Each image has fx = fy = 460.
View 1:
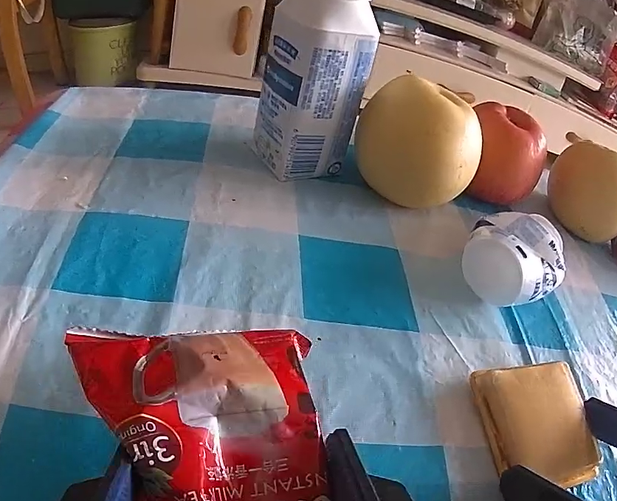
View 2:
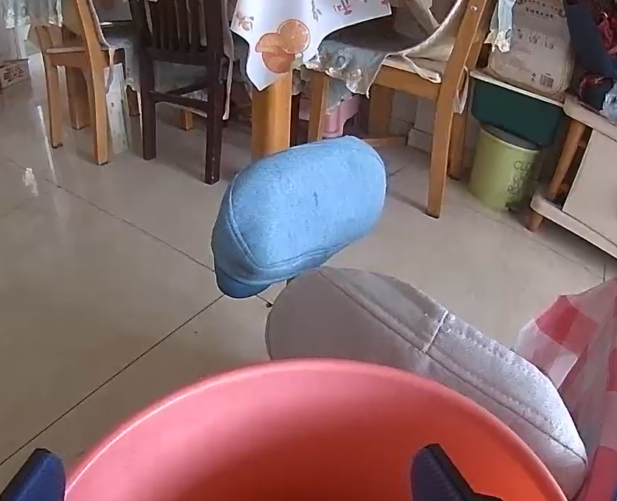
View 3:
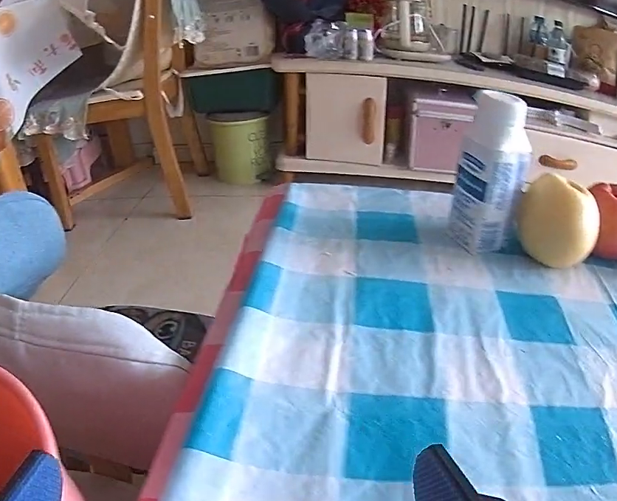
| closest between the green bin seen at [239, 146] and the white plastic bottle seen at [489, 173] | The white plastic bottle |
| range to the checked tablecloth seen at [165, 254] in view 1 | 203mm |
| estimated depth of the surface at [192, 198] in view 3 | 1501mm |
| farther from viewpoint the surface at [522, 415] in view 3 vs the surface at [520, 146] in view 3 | The surface at [520, 146] in view 3 |
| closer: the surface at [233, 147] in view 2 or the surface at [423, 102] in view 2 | The surface at [233, 147] in view 2 |
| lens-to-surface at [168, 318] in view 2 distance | 895mm |
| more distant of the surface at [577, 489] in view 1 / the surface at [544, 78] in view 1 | The surface at [544, 78] in view 1 |
